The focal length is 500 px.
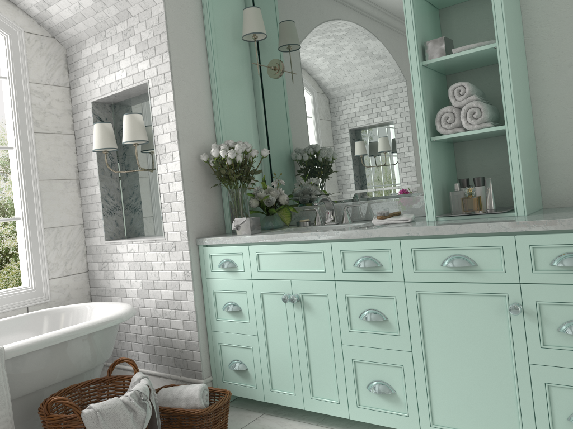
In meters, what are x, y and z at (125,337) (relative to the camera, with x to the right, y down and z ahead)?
(-1.22, 1.09, 3.75)

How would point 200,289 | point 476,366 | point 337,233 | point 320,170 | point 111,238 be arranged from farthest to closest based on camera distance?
point 111,238 → point 320,170 → point 200,289 → point 337,233 → point 476,366

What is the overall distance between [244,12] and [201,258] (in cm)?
178

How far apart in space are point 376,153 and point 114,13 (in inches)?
82.8

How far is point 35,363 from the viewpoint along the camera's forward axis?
259cm

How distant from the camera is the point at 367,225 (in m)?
2.83

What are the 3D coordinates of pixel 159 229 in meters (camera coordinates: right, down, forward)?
(-0.95, 0.27, 3.73)

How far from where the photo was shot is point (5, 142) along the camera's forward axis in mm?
8487

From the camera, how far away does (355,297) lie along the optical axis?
2651mm

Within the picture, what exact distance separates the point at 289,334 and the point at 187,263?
0.86m

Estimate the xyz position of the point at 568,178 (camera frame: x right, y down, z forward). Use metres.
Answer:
(1.51, -0.08, 2.66)

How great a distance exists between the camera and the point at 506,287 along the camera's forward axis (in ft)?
7.20

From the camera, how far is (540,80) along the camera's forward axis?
2714mm

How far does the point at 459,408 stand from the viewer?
2.35 metres

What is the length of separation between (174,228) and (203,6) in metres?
1.61

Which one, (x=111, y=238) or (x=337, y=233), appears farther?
(x=111, y=238)

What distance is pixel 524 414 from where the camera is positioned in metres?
2.18

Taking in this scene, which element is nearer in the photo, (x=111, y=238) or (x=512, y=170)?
(x=512, y=170)

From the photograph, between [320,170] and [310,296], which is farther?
[320,170]

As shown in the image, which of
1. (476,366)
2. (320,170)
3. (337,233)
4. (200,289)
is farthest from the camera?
(320,170)

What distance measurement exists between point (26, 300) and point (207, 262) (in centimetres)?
142

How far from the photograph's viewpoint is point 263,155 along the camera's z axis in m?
3.38

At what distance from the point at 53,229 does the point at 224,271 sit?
1.52 m
